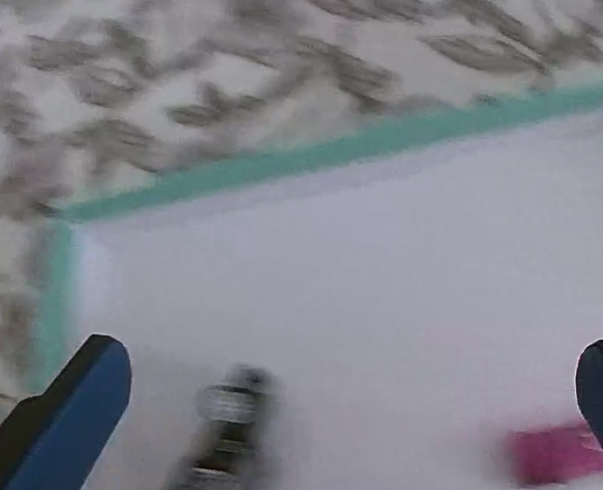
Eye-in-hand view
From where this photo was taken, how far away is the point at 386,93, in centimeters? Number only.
24.9
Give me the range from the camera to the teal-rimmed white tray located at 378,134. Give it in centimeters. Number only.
20.3
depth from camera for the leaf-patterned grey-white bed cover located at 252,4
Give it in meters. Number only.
0.301
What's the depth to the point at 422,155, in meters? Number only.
0.213
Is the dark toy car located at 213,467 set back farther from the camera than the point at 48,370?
no
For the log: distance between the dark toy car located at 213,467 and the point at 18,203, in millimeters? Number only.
198
